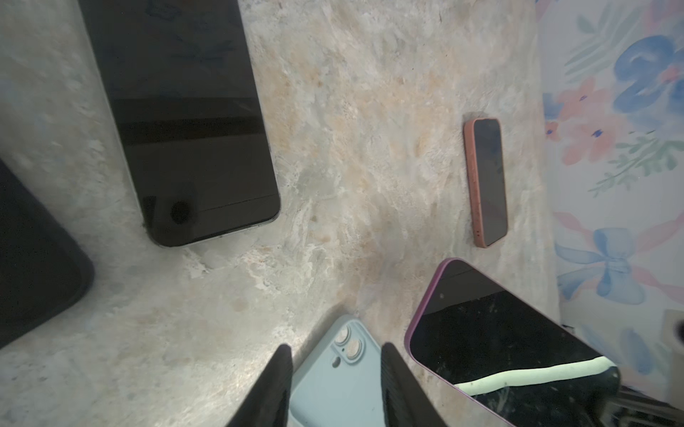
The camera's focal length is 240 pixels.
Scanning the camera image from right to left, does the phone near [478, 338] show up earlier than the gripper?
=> Yes.
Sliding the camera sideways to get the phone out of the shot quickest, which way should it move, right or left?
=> Left.
